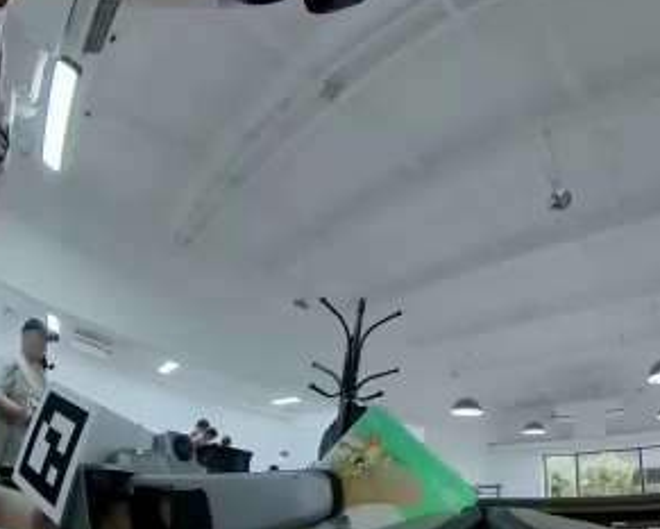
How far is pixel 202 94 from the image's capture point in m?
3.439

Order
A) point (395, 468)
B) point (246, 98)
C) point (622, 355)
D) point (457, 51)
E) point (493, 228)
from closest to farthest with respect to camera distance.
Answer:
point (395, 468) < point (457, 51) < point (246, 98) < point (493, 228) < point (622, 355)

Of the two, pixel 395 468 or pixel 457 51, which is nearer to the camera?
pixel 395 468

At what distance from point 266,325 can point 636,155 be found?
21.259 feet

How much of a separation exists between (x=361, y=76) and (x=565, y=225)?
2819mm

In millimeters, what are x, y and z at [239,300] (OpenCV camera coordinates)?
(-1592, 598, 6395)

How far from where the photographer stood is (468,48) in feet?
8.237

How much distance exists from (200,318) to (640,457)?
385.86 inches

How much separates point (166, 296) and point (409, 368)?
504.5cm

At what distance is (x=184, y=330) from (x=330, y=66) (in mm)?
6548

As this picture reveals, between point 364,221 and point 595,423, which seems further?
point 595,423

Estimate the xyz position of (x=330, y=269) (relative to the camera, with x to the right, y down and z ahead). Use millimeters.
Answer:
(-4, 66, 5386)

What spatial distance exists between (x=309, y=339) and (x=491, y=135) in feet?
16.842

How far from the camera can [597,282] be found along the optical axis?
3.903 m

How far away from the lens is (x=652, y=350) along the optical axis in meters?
4.226

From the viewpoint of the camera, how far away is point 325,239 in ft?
15.625

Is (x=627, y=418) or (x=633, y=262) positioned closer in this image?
(x=633, y=262)

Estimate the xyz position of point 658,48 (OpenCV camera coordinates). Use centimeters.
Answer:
(232.7, -196.6, 177.6)

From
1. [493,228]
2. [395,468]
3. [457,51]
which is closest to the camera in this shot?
[395,468]

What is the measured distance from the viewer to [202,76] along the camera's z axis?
3286mm

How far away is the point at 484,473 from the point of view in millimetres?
6233

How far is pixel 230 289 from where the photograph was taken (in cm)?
618.9

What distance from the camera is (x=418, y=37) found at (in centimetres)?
245.0
